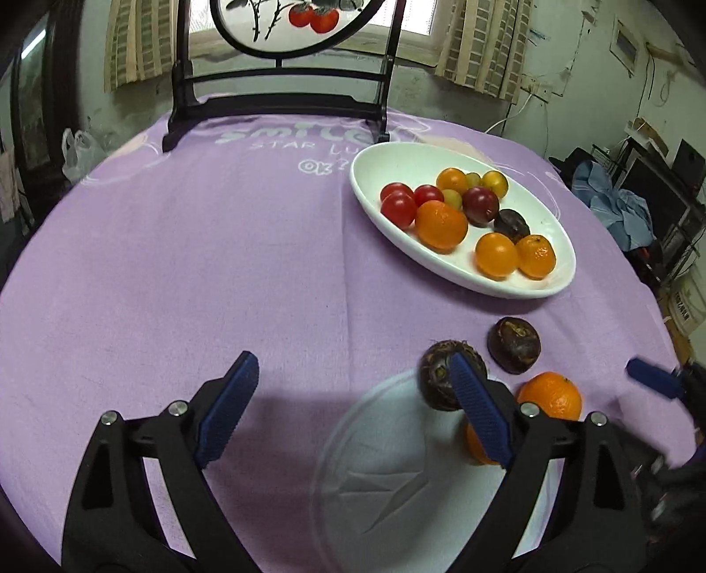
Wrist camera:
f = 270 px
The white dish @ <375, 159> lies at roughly 0.28m from the camera.
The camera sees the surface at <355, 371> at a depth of 0.15m.
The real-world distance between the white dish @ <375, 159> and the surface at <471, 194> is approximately 0.11m.
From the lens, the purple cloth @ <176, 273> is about 0.17m away.
